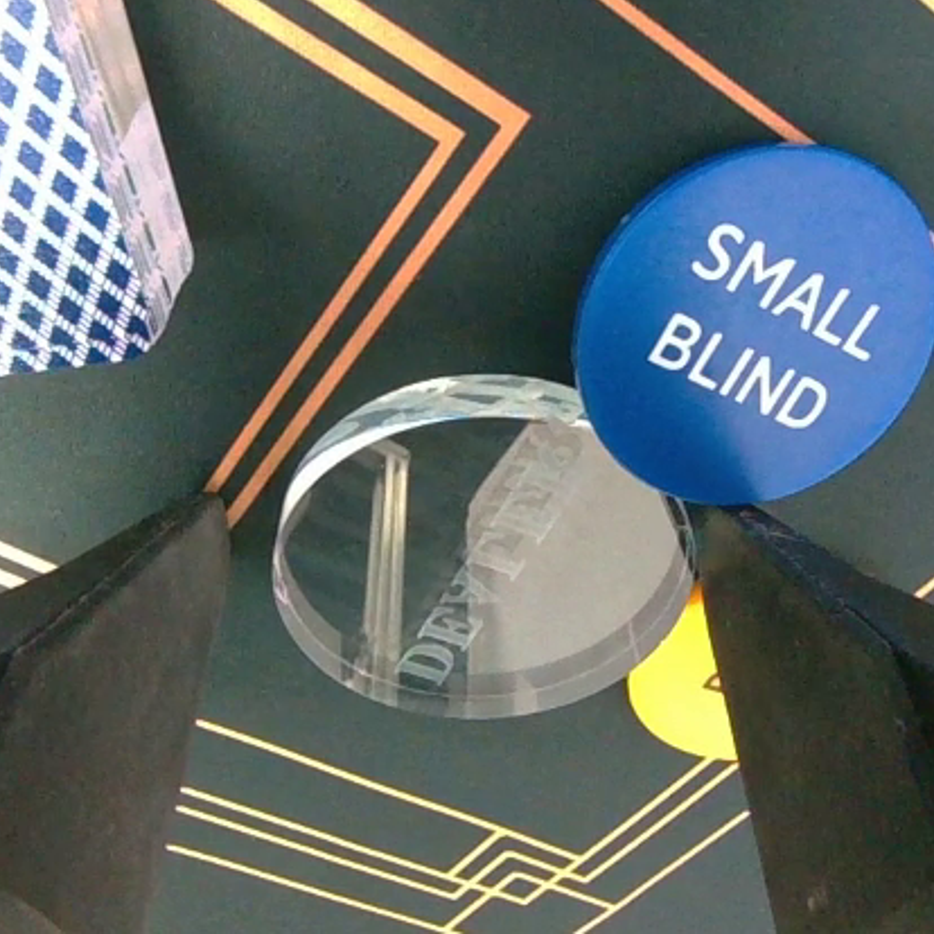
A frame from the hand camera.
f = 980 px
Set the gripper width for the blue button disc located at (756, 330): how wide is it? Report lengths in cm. 4.8 cm
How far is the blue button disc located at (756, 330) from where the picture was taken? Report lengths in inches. 4.9 in
